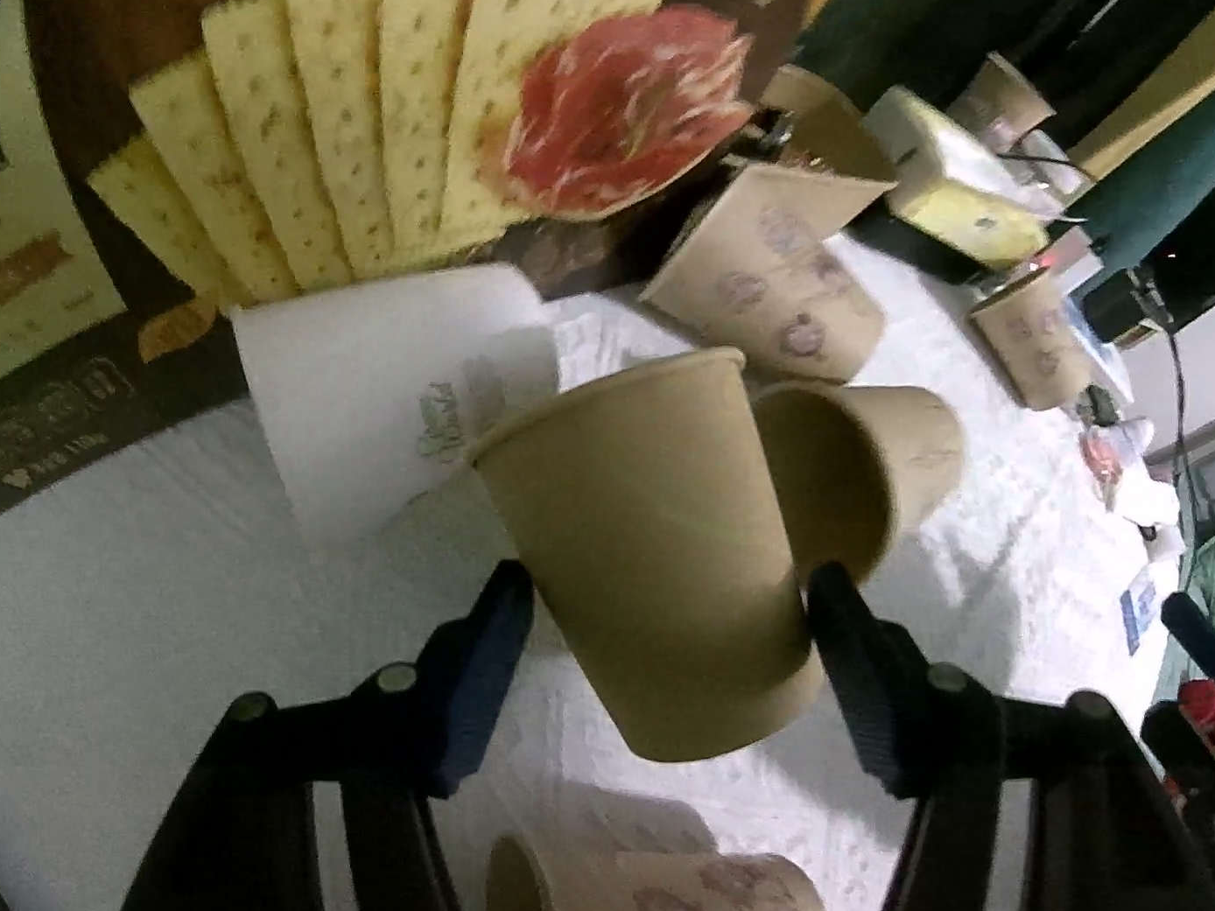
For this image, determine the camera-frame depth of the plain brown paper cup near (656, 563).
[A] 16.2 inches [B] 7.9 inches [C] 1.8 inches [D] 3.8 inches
[D] 3.8 inches
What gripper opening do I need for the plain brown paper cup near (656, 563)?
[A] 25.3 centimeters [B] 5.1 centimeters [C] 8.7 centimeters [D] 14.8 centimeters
[B] 5.1 centimeters
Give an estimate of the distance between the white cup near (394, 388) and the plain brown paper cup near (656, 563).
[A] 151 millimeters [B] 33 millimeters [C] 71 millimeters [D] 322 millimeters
[C] 71 millimeters
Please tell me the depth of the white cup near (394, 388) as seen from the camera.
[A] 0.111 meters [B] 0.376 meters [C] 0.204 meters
[A] 0.111 meters
